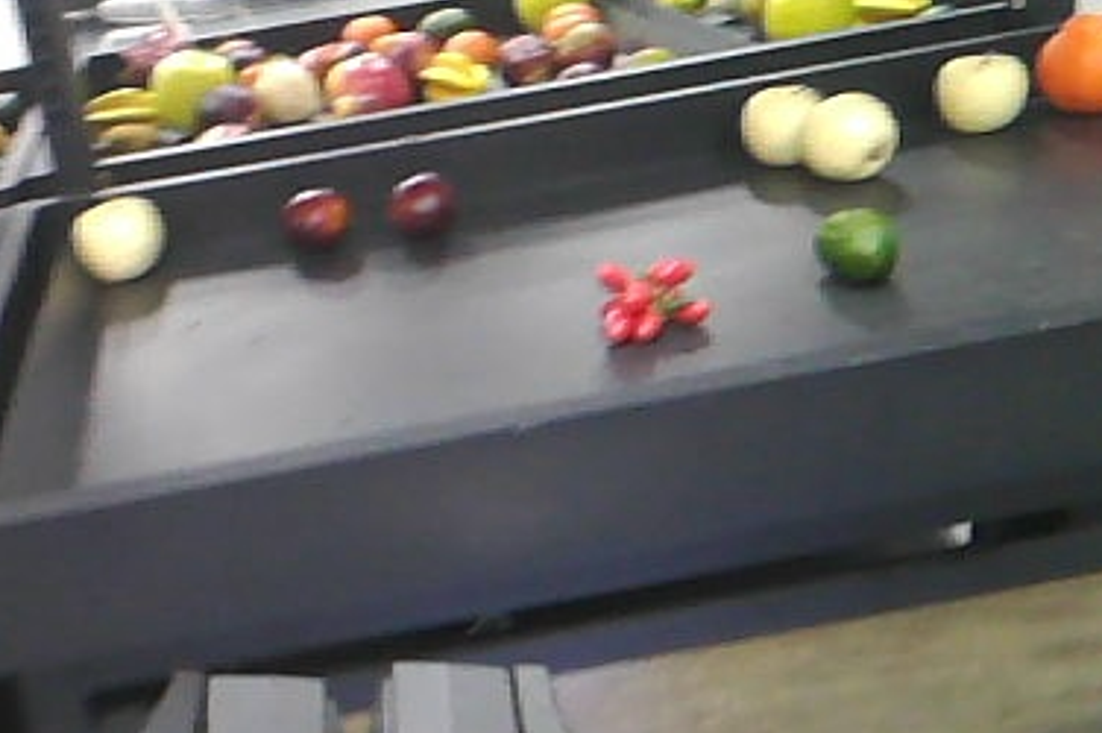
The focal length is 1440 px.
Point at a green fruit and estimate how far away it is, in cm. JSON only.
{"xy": [857, 238], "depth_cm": 109.4}
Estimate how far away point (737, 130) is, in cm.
149.4
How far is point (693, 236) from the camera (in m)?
1.272
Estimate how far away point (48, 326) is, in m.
1.220
